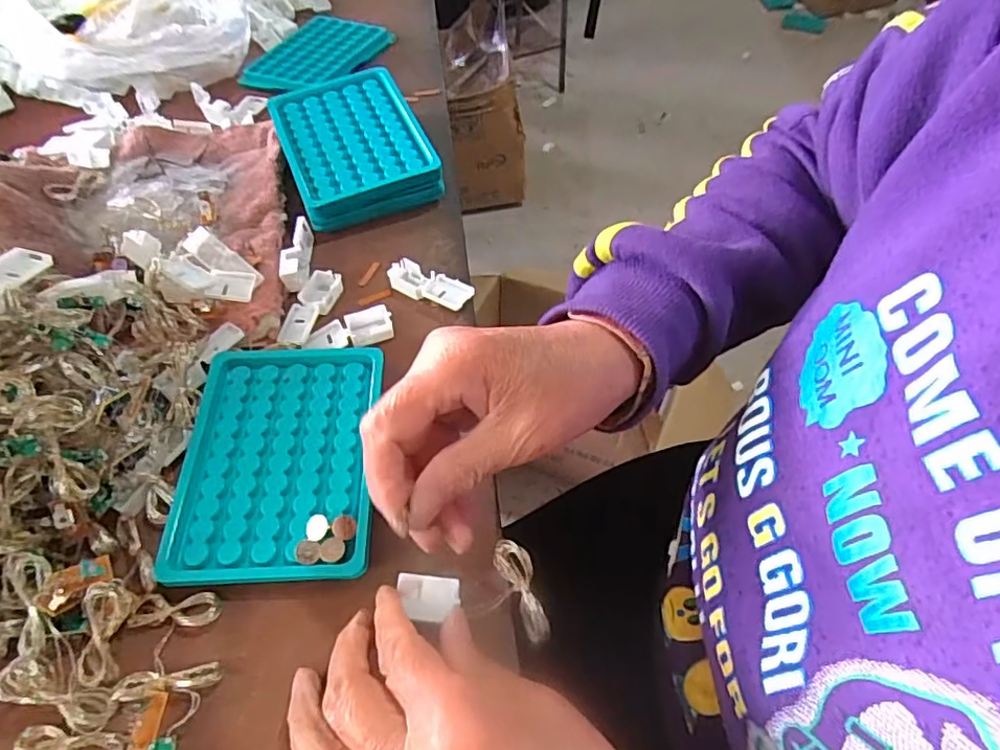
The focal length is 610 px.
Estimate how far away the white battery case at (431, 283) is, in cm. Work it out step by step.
Opposite edges: (387, 269), (466, 303)
Real size ≈ 5.3 cm
Apparent size = √((466 - 387)² + (303 - 269)²) = 86 px
Depth = focal length × real size / apparent size = 610 × 5.3 / 86 = 37.6 cm
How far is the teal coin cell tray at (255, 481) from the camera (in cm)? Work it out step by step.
Opposite edges: (264, 350), (264, 583)
Real size ≈ 11.9 cm
Apparent size = 583 - 350 = 233 px
Depth = focal length × real size / apparent size = 610 × 11.9 / 233 = 31.2 cm
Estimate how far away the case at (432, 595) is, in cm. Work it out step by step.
Opposite edges: (396, 588), (459, 588)
Real size ≈ 2.7 cm
Apparent size = 459 - 396 = 63 px
Depth = focal length × real size / apparent size = 610 × 2.7 / 63 = 26.1 cm
